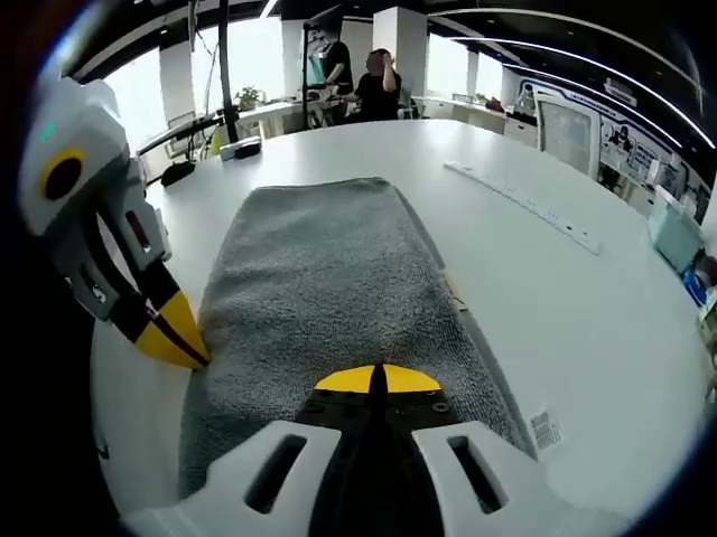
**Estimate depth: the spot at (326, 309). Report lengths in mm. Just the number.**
148

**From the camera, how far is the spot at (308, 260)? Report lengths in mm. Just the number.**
182

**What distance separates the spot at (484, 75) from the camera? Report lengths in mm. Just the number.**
3881

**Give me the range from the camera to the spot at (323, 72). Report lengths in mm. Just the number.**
1334

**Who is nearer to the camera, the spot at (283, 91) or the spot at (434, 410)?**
spot at (434, 410)

